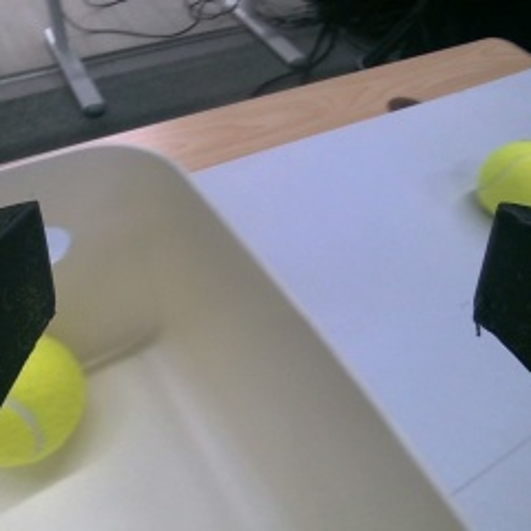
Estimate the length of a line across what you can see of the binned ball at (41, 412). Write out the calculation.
True span ≈ 6.0 cm
Endpoints: (12, 466), (72, 356)
Span in pixels = sqrt((72 - 12)^2 + (466 - 356)^2) = 125 px
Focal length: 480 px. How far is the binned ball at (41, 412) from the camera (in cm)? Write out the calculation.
Distance from the camera = focal length * true span / span in pixels = 480 * 6.0 / 125 = 23.0 cm
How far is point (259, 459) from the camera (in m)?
0.252
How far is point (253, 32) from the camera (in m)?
1.953
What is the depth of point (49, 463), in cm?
25.8
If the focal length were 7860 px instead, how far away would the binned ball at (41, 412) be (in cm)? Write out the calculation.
Distance from the camera = focal length * true span / span in pixels = 7860 * 6.0 / 125 = 377.3 cm
